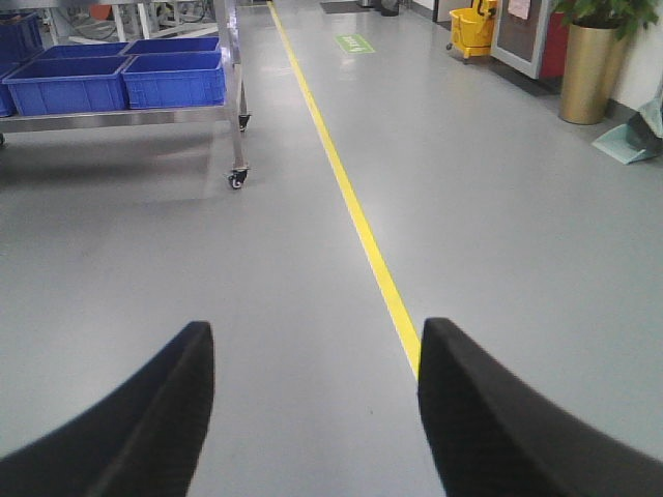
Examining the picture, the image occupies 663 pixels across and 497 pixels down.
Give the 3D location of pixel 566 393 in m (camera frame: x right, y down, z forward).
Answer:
(0.633, 0.435, 1.330)

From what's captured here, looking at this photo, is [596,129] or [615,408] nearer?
[615,408]

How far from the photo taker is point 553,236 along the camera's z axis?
1.944m

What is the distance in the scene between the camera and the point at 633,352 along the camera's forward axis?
144.4 cm

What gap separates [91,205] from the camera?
2263 millimetres

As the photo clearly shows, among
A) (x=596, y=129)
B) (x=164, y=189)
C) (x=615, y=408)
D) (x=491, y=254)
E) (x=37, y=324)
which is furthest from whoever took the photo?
(x=596, y=129)

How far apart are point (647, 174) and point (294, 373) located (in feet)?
6.359

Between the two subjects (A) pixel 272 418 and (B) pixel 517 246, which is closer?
(A) pixel 272 418

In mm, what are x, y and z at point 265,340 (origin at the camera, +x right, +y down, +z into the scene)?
(-163, 341, 1522)

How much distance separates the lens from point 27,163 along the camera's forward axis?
2673 mm

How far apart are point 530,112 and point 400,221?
152.2cm

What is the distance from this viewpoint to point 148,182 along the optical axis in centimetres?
243.8

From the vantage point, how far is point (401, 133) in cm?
287.2

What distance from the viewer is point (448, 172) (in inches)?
95.71

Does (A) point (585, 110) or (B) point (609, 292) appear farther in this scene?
(A) point (585, 110)

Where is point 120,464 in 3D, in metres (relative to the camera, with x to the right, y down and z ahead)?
(-0.029, 0.035, 0.076)

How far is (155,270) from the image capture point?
1.834 meters

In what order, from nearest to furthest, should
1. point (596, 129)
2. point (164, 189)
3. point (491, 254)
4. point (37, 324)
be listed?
point (37, 324) → point (491, 254) → point (164, 189) → point (596, 129)

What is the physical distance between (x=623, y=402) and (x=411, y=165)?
4.768 feet

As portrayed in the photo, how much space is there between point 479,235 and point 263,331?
92.7 cm

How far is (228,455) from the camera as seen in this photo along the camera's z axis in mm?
1209

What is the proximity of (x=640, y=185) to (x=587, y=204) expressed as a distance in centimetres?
33.2

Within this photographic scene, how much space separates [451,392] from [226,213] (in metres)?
2.100
